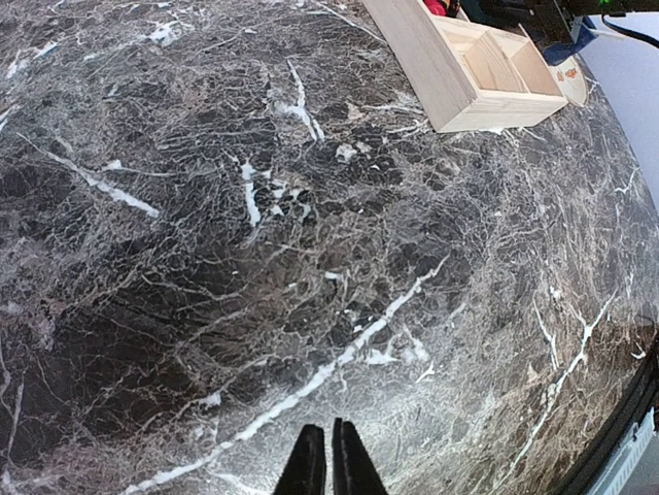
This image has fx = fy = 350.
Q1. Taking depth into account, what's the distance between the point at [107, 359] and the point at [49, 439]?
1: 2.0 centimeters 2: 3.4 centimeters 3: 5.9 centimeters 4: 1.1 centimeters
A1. 3

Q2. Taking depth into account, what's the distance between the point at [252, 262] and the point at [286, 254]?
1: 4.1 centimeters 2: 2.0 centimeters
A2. 2

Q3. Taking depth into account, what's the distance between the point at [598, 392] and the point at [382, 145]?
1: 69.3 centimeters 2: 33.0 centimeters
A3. 2

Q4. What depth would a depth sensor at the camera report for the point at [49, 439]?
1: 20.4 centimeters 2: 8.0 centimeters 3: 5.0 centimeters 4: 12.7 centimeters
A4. 4

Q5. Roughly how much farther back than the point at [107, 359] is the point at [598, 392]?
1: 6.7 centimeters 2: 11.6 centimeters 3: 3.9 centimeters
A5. 2

